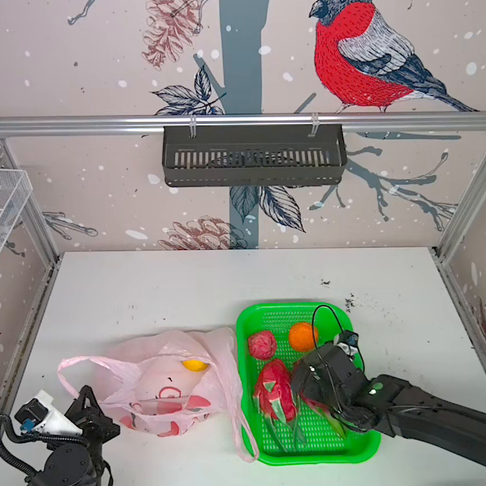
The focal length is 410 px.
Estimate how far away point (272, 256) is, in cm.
126.9
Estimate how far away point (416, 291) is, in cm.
116.6
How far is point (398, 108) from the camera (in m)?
0.965
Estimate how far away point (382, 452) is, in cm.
78.4
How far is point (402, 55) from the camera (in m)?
0.888
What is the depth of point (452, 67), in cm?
89.9
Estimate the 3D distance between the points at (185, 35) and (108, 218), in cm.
53.0
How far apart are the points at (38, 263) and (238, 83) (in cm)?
78.3
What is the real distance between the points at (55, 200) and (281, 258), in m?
0.673
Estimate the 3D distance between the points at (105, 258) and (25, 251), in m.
0.220
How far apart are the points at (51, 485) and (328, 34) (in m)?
0.954
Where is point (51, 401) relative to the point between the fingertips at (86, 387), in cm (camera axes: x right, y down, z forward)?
-1.8, -0.3, -10.3
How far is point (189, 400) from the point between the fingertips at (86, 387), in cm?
22.2
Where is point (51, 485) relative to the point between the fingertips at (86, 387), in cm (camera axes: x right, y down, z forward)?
2.9, 7.0, -21.4
